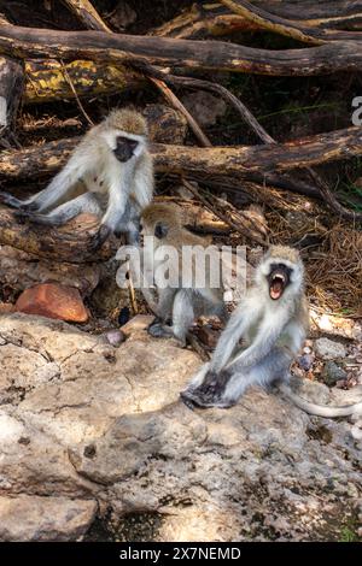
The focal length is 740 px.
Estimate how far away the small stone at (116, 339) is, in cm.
519.5
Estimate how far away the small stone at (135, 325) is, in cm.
547.7
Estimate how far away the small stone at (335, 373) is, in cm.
566.4
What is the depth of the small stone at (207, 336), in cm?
574.4
